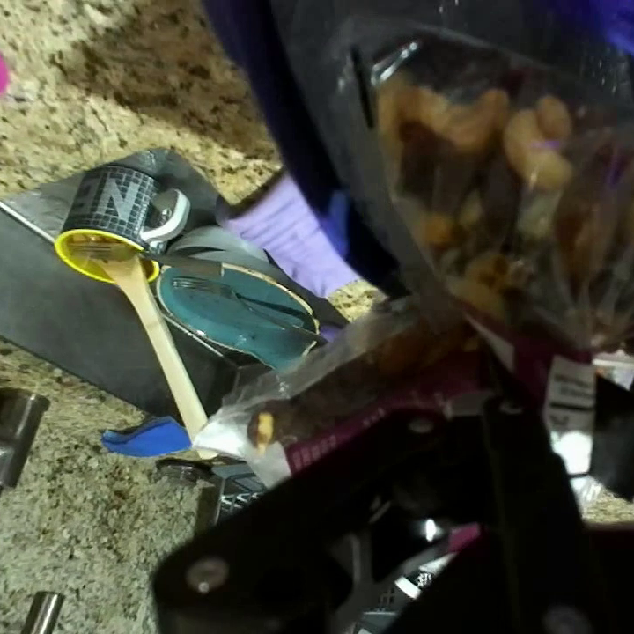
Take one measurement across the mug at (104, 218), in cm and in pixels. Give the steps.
Real size ~ 9.3 cm
Opposite edges: (71, 205), (161, 243)
Size in the image = sqrt((161 - 71)**2 + (243 - 205)**2) = 98 px
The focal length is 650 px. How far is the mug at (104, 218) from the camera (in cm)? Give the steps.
Depth = focal length * real size / size in the image = 650 * 9.3 / 98 = 61.7 cm
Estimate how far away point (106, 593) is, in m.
0.884
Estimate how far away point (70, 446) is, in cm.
86.9
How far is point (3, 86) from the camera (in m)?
0.361
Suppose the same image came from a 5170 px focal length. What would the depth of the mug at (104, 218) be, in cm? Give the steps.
Depth = focal length * real size / size in the image = 5170 * 9.3 / 98 = 490.6 cm
